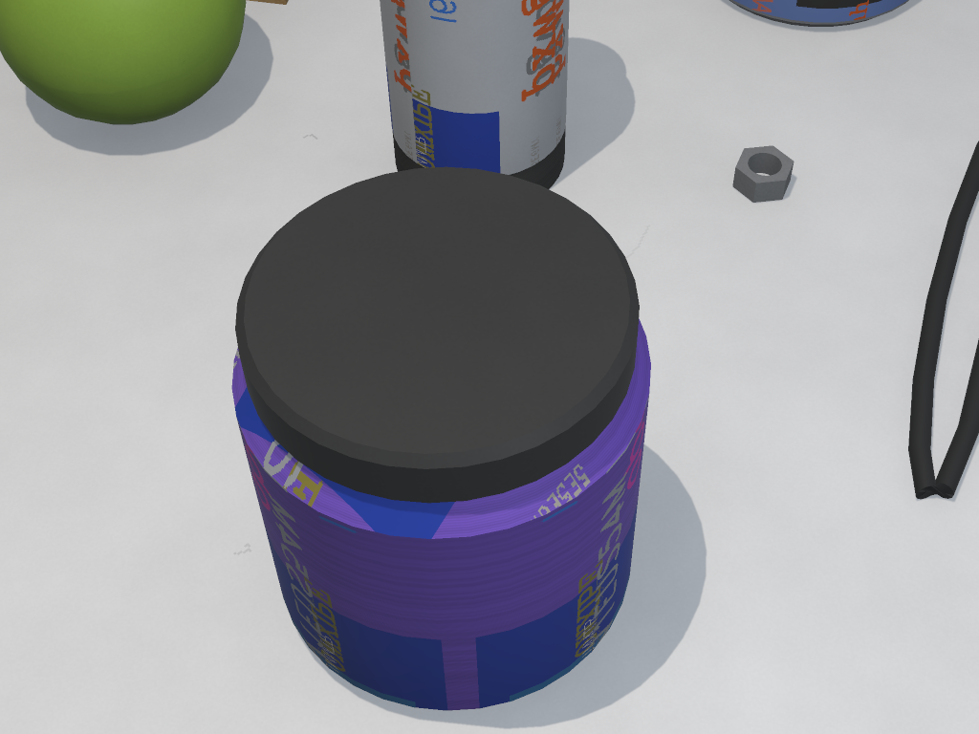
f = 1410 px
| excess range of the spot at pixel x=80, y=415 relative to the jar at x=445, y=431 | 5.1 inches. |
| far object the nut at x=764, y=164 vs the spot at pixel x=437, y=374 | The nut at x=764, y=164. |
| range the spot at pixel x=203, y=183 to the spot at pixel x=91, y=199 | 1.4 inches. |
